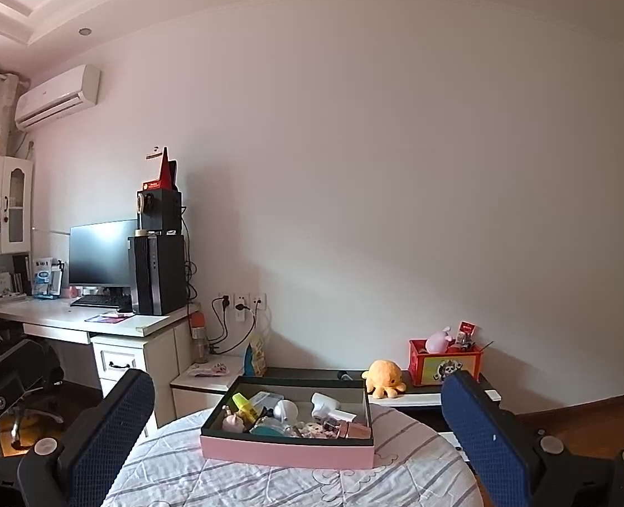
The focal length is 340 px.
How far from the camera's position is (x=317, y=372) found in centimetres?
164.5

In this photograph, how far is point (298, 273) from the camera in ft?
5.597

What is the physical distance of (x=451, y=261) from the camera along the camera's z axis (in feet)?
5.334

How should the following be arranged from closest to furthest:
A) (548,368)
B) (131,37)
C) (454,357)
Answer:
1. (454,357)
2. (548,368)
3. (131,37)

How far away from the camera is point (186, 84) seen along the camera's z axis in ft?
5.790

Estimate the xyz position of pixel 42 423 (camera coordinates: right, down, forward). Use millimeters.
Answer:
(-1648, 1018, 1426)

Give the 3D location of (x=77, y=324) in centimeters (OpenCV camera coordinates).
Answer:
(-106.4, 30.8, 127.8)

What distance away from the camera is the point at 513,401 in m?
1.586

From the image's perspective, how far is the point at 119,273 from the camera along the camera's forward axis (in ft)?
5.397

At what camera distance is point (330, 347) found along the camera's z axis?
1.694m

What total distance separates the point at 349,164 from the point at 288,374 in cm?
108.8

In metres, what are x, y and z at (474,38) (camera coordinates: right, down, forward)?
(0.977, -1.288, 1.586)

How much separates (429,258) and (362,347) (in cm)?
55.6

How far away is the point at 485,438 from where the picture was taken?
0.080 m

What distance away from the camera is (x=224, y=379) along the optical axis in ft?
4.692

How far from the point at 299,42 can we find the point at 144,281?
152.7 cm

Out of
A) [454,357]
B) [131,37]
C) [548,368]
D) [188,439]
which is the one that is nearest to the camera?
[188,439]

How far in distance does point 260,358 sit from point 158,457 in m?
1.146

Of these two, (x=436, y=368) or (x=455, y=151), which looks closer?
(x=436, y=368)

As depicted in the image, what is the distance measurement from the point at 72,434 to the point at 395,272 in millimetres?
1661

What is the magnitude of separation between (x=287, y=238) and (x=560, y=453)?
1665 mm

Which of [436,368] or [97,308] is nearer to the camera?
[436,368]
